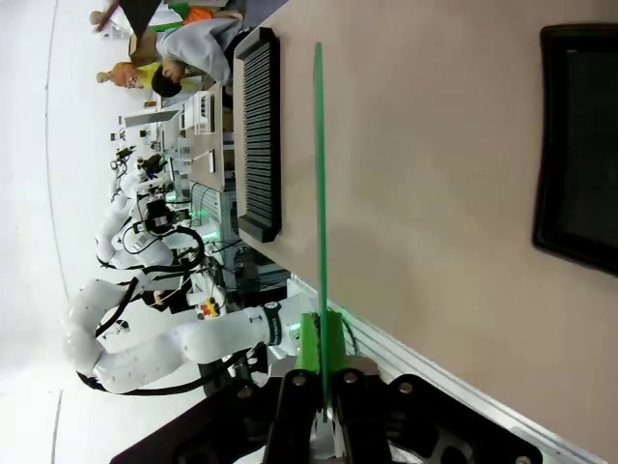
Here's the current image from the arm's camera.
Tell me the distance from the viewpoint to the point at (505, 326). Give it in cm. 31.7
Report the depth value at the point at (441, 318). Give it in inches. 15.7
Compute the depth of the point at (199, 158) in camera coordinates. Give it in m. 2.194
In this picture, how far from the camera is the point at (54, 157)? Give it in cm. 364.0
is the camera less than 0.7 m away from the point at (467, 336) yep
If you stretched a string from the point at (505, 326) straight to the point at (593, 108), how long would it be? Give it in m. 0.230
